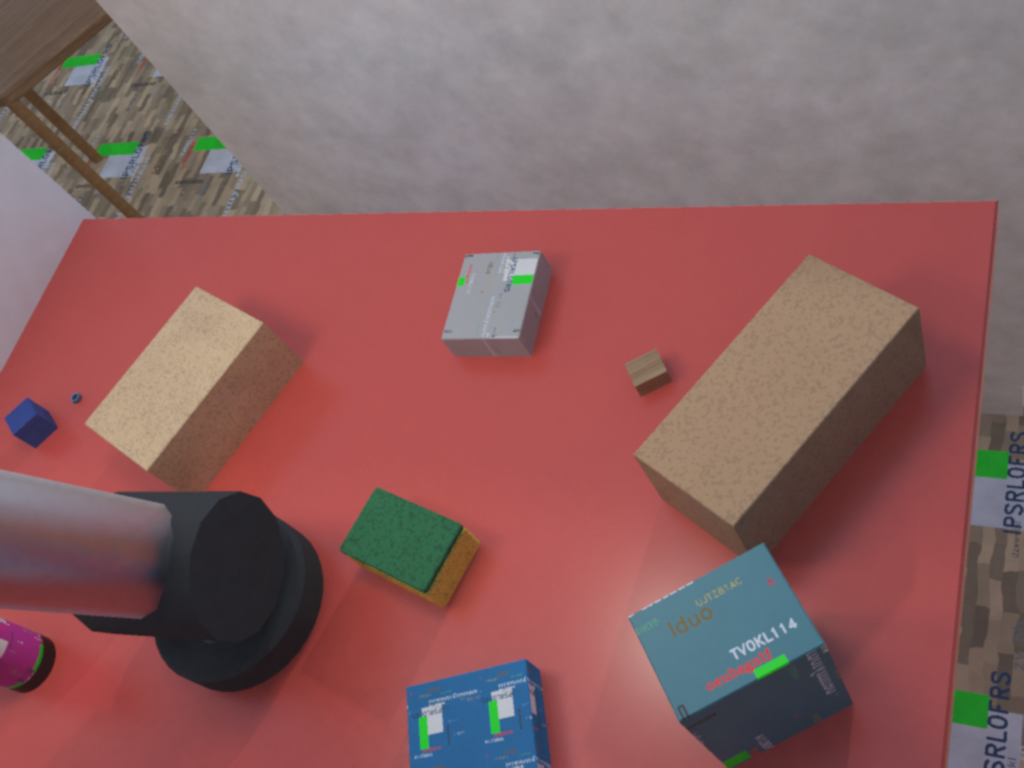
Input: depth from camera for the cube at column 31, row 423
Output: 101.3 centimeters.
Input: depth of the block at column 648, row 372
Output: 78.7 centimeters.
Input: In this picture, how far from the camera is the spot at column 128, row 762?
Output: 81.0 centimeters.
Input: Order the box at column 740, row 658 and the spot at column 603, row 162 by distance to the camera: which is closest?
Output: The box at column 740, row 658.
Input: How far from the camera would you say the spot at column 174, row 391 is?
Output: 89.7 centimeters.
